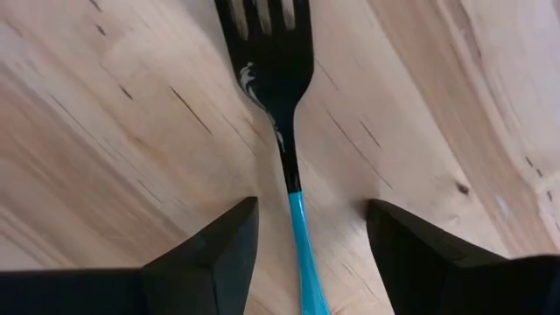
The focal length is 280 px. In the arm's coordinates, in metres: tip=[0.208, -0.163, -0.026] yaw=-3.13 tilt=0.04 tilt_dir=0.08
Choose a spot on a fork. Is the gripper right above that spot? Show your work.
Fork: at (271, 55)
Spot straight below the gripper: (312, 207)
Gap right in the image ≈ -0.013 m
Gap up in the image ≈ 0.055 m
Image right, in the arm's axes = (cos(yaw), sin(yaw)) = (cos(-3.13), sin(-3.13)) = (-1.000, -0.012)
Image up, in the arm's axes = (-sin(yaw), cos(yaw)) = (0.012, -1.000)
Move = gap right × image right + gap up × image up = -0.013 × (-1.000, -0.012) + 0.055 × (0.012, -1.000) = (0.014, -0.055) m
Target = tip + move = (0.208, -0.163) + (0.014, -0.055) = (0.222, -0.218) m
Length of the move = √(0.014² + (-0.055)²) = 0.057 m
Lined up (within 0.02 m)? 0.057 ≥ 0.02, so no
